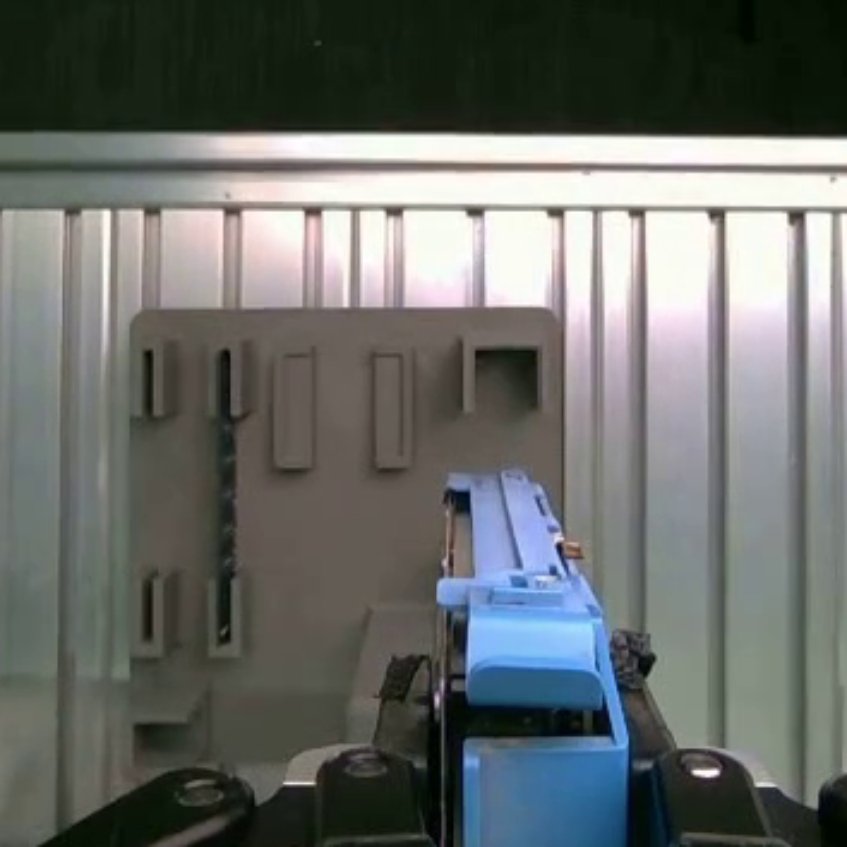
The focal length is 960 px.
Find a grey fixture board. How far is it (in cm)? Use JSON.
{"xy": [298, 437], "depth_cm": 44.5}
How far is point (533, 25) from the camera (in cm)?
126.3
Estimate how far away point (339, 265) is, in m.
0.464
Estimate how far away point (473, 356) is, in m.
0.435
